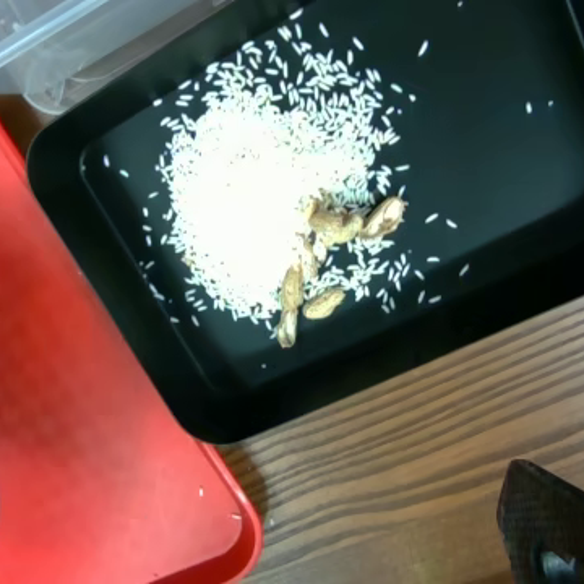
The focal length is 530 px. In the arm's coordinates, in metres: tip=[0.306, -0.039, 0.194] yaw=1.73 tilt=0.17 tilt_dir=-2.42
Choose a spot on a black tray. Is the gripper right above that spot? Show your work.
Black tray: at (573, 185)
Going straight down, the gripper lands at: (283, 254)
Error right in the image ≈ 0.143 m
Error up in the image ≈ 0.038 m
Image right, in the arm's axes = (cos(yaw), sin(yaw)) = (cos(1.73), sin(1.73)) = (-0.159, 0.987)
Image up, in the arm's axes = (-sin(yaw), cos(yaw)) = (-0.987, -0.159)
Move = error right × image right + error up × image up = 0.143 × (-0.159, 0.987) + 0.038 × (-0.987, -0.159) = (-0.060, 0.135) m
Goal = tip + move = (0.306, -0.039) + (-0.060, 0.135) = (0.246, 0.096) m
Length of the move = √((-0.060)² + 0.135²) = 0.148 m
Lined up (within 0.02 m)? 0.148 ≥ 0.02, so no
